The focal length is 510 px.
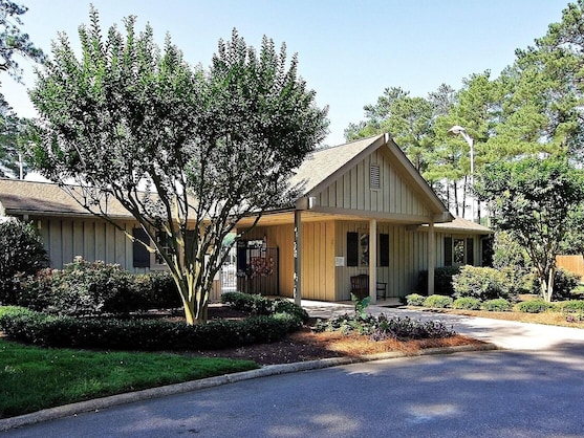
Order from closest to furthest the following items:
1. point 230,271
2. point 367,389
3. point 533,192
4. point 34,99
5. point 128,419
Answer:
point 128,419 < point 367,389 < point 34,99 < point 533,192 < point 230,271

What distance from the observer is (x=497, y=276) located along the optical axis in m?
16.2

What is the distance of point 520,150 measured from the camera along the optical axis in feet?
99.4

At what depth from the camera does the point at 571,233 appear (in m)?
17.6

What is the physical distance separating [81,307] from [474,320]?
9.63 m

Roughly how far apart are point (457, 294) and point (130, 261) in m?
10.5

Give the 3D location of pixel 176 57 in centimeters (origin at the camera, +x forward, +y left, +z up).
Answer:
(907, 208, 292)

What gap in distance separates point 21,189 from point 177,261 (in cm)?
766

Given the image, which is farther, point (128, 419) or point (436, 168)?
point (436, 168)

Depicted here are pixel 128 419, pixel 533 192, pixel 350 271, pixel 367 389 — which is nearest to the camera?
pixel 128 419

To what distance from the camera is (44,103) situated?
897 cm

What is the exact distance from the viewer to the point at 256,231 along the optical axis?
1942 cm

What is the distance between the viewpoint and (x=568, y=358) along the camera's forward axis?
8664 millimetres

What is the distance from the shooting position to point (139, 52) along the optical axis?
875 cm

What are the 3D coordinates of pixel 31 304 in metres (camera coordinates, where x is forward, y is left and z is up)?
(11.05, 5.76, -1.89)

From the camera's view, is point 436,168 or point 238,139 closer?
point 238,139

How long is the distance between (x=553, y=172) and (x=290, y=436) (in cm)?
1248

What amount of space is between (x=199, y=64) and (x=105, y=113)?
2.04m

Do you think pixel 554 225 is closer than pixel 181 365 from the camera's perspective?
No

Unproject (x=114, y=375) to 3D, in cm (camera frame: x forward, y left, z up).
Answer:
(637, 225, -199)

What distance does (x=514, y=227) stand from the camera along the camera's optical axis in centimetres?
1493

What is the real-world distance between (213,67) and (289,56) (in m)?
1.52

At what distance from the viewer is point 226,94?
8965 mm
